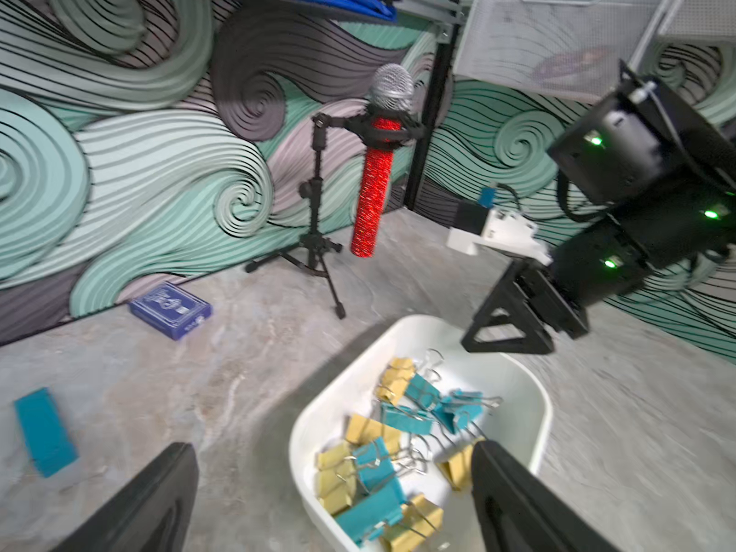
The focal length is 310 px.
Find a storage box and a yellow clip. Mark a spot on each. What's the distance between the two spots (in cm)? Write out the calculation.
Storage box: at (168, 307), depth ≈ 40.9 cm
Yellow clip: at (364, 430), depth ≈ 31.1 cm
Gap across the image ≈ 27.1 cm
Depth gap = 40.9 − 31.1 = 9.8 cm
Distance = √(gap across the image² + depth gap²) = √(27.1² + 9.8²) = 28.8 cm
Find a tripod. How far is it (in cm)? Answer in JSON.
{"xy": [315, 242], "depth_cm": 48.1}
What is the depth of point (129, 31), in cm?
34.9
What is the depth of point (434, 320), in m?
0.372
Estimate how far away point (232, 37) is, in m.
0.419
